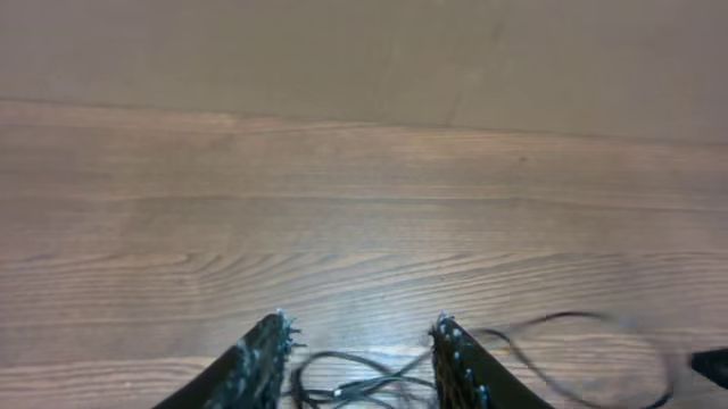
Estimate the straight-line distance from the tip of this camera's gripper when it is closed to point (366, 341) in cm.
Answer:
36.1

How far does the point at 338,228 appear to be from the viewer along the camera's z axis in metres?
0.513

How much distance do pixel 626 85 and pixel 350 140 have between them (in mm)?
479

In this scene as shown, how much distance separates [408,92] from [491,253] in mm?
283

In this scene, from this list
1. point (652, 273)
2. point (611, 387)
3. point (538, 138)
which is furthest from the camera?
point (538, 138)

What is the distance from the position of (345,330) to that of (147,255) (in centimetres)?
25.7

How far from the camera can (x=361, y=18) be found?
485 millimetres

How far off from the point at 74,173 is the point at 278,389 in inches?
21.87

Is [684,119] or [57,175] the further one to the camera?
[684,119]

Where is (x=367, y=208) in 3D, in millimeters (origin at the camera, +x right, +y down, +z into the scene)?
(4, 4, 540)

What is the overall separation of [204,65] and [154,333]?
14.27 inches

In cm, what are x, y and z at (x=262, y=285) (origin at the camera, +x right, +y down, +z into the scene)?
(-12.5, 9.8, 44.9)

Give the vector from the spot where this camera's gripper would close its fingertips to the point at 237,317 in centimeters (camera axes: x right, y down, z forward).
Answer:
(-14.6, 9.5, 32.9)

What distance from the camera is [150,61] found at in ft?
1.686

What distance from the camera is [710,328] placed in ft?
1.714

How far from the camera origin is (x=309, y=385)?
0.397 m

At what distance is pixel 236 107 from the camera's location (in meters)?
0.591

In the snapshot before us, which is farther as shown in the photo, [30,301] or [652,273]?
[652,273]

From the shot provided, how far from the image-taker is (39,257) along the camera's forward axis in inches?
16.72

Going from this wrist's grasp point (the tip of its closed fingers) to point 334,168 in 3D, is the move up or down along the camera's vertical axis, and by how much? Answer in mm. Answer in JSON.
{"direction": "up", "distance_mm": 90}

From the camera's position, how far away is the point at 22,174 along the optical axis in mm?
479

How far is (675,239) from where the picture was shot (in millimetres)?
609

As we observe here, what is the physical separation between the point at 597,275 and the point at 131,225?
64.9cm

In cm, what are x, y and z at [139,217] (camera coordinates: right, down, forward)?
(-29.0, 1.6, 47.2)

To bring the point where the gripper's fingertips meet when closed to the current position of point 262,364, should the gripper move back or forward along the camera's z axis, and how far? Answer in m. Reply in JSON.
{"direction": "back", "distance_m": 0.023}

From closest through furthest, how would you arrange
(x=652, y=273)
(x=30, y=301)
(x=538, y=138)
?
(x=30, y=301) < (x=652, y=273) < (x=538, y=138)
